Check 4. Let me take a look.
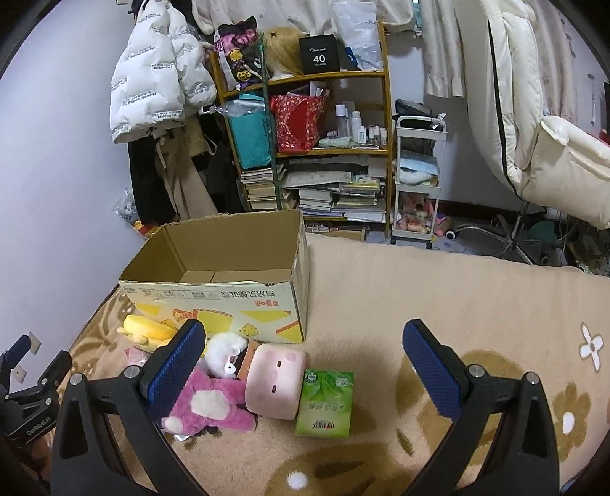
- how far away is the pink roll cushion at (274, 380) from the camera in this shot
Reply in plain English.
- I'd say 19.9 cm.
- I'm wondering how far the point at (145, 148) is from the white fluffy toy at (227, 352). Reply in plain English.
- My estimate is 98.4 cm.
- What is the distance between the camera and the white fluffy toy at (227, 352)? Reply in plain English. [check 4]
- I'd estimate 24.1 cm.
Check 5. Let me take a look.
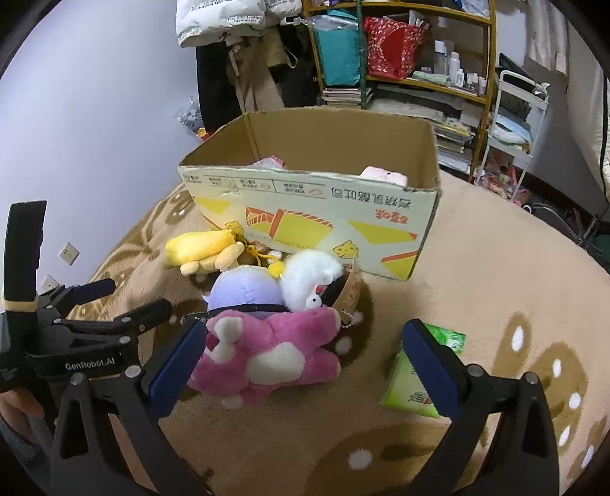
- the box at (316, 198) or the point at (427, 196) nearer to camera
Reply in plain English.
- Looks like the point at (427, 196).
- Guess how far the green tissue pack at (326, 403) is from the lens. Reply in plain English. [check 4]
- Roughly 19.7 cm from the viewpoint.
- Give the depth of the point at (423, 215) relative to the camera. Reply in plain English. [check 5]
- Maybe 14.8 cm.
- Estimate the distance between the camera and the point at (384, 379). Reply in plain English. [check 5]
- I'd estimate 17.3 cm.
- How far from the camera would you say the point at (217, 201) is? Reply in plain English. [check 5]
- Depth: 22.7 cm.
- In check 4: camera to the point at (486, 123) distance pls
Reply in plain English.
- 44.1 cm.
